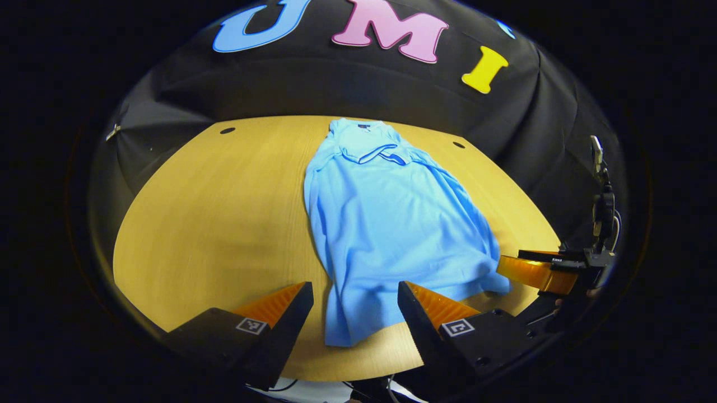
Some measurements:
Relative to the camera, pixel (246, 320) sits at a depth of 61 millimeters.
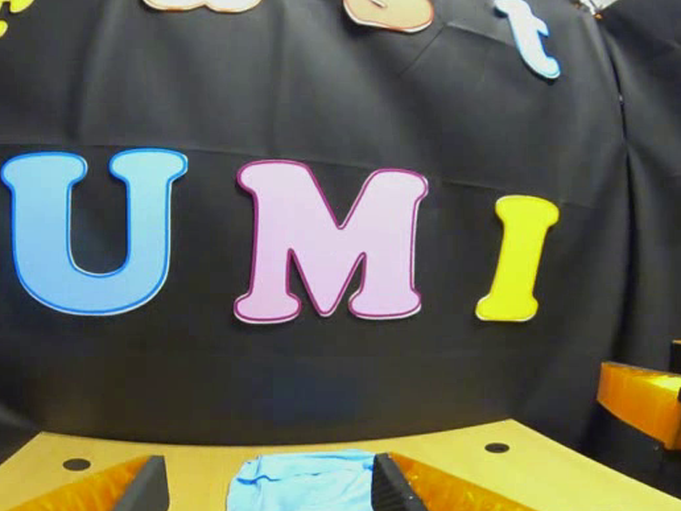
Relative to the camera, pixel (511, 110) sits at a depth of 848 millimeters.
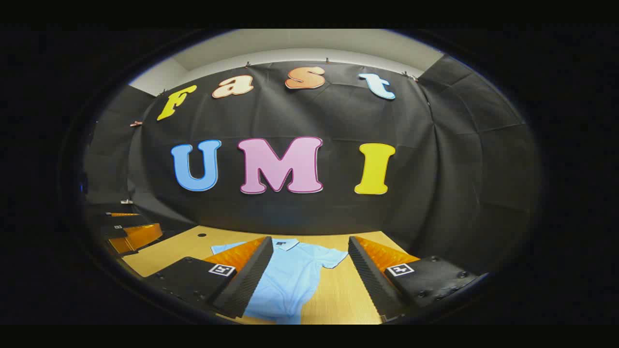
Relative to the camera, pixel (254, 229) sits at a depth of 681 millimeters.
